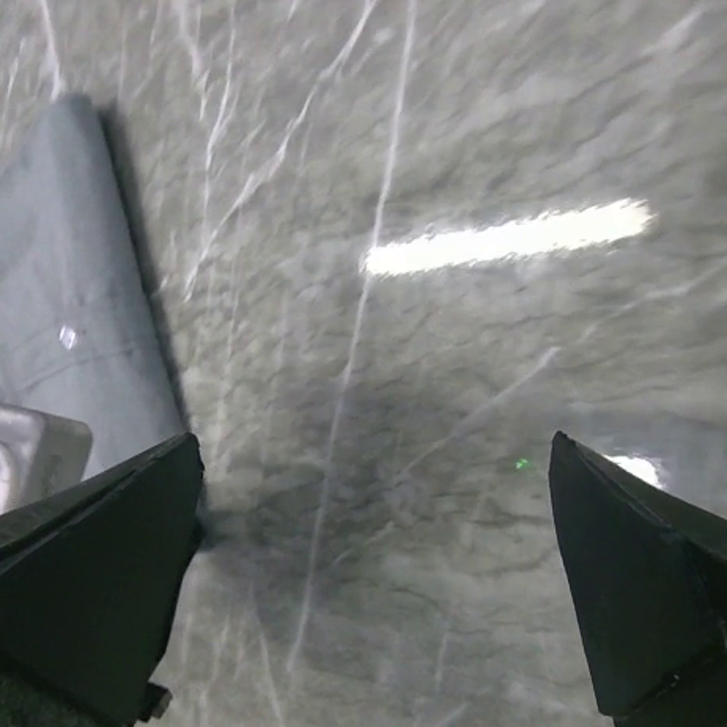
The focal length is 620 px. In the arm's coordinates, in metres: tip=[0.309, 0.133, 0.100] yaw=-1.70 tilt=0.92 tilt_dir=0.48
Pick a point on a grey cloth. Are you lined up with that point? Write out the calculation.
Grey cloth: at (19, 307)
Where the gripper would land if lowered straight down: (530, 393)
Offset right in the picture ≈ -0.313 m
Offset up in the picture ≈ 0.023 m
Picture right, in the arm's axes = (cos(yaw), sin(yaw)) = (cos(-1.70), sin(-1.70)) = (-0.129, -0.992)
Picture up, in the arm's axes = (-sin(yaw), cos(yaw)) = (0.992, -0.129)
Move = offset right × picture right + offset up × picture up = -0.313 × (-0.129, -0.992) + 0.023 × (0.992, -0.129) = (0.063, 0.308) m
Target = tip + move = (0.309, 0.133) + (0.063, 0.308) = (0.372, 0.441) m
Distance to move = √(0.063² + 0.308²) = 0.314 m
Lined up (within 0.02 m)? 0.314 ≥ 0.02, so no
